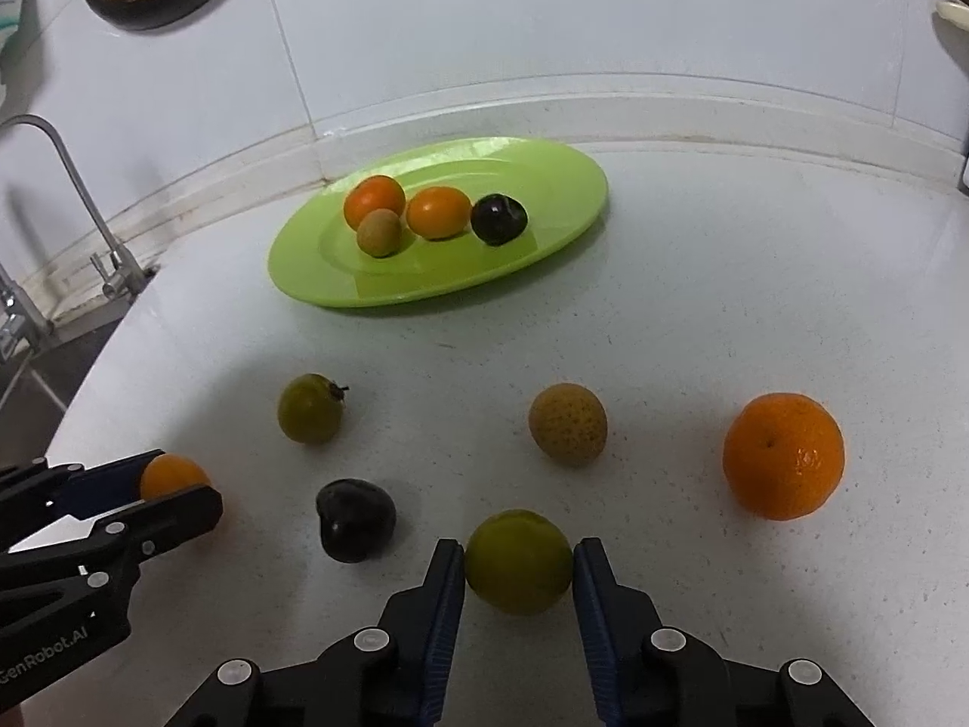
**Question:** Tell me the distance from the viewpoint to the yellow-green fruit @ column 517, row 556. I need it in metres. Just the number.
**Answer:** 0.110

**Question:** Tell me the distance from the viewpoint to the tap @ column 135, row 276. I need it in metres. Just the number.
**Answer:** 0.340

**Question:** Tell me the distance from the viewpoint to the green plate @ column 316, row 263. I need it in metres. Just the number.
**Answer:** 0.251

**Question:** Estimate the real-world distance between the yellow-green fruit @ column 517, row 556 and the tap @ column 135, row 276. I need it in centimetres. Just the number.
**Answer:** 49.4

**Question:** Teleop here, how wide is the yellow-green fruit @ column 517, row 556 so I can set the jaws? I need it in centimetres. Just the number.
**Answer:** 2.8

